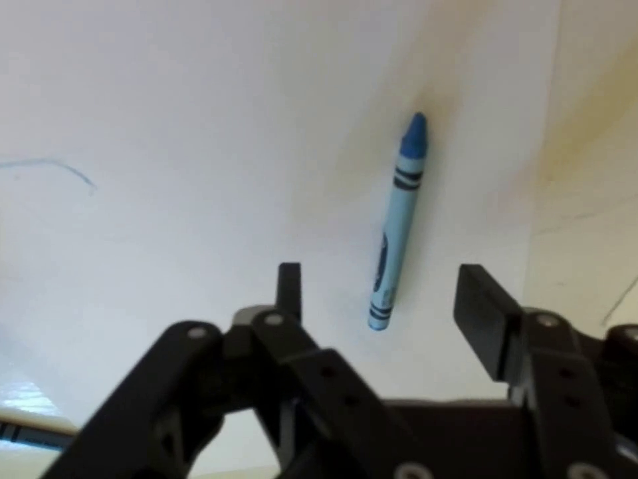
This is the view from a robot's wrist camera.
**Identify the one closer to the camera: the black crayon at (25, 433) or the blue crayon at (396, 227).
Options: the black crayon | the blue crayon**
the blue crayon

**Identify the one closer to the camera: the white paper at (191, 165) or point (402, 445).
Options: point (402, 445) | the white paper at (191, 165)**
point (402, 445)

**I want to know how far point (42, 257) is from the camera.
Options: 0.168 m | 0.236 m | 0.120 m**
0.168 m

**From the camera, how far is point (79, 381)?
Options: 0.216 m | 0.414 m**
0.216 m

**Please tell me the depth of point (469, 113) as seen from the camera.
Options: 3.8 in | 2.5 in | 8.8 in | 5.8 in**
5.8 in

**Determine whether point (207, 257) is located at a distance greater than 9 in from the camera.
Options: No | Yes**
No

